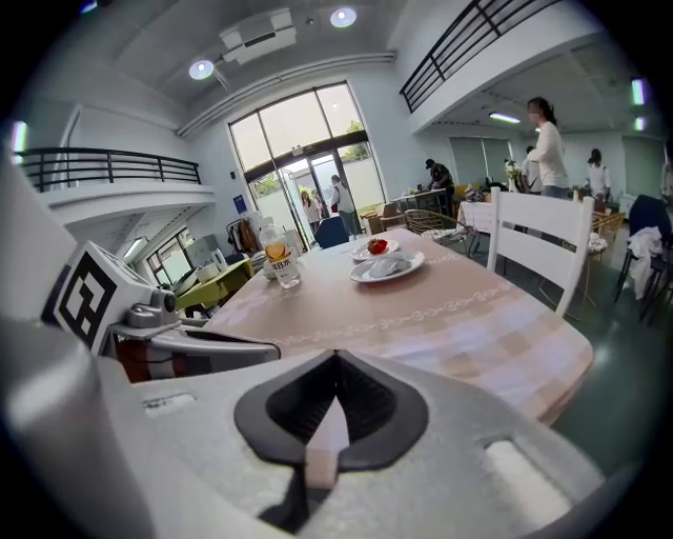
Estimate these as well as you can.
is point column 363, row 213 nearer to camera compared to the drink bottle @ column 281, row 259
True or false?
False
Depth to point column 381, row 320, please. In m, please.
Estimated at 0.217 m.
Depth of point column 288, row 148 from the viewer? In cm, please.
The depth is 341.4 cm.
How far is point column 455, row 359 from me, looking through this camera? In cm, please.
Its depth is about 12.6 cm.
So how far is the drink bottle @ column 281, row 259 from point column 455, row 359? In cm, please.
39.0 cm or so.
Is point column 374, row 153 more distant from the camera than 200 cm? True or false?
True
